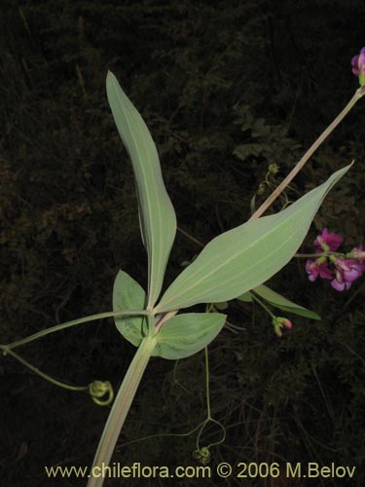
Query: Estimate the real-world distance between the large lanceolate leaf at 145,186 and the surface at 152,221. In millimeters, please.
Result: 12
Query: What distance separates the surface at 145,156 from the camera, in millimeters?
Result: 239
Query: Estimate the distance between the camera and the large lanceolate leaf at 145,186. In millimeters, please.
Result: 239
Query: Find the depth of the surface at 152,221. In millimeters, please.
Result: 242
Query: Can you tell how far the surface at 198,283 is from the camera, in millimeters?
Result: 233
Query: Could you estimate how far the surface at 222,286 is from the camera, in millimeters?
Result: 231
